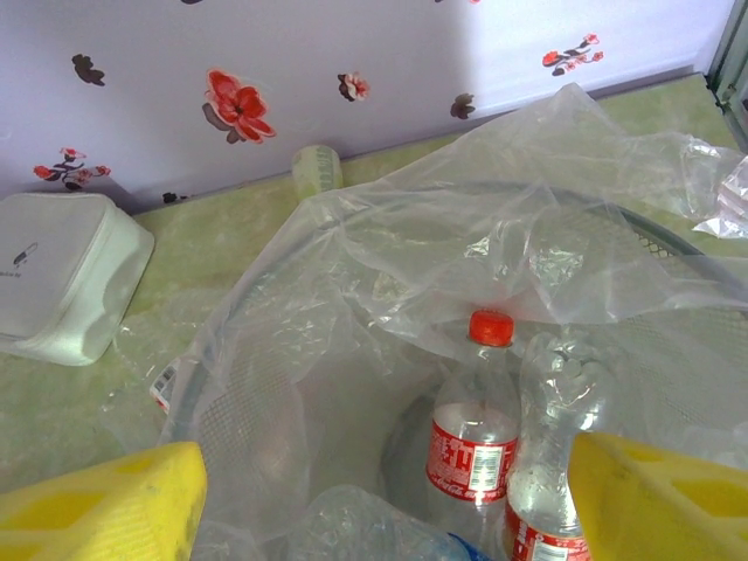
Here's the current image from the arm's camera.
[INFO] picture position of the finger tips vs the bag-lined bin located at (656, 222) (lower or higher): lower
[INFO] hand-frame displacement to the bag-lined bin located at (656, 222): right: 12.1 cm, up: 1.2 cm and forward: 12.2 cm
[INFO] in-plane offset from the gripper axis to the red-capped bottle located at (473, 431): right: 6.5 cm and down: 15.4 cm
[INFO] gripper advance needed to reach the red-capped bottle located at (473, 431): 17.3 cm
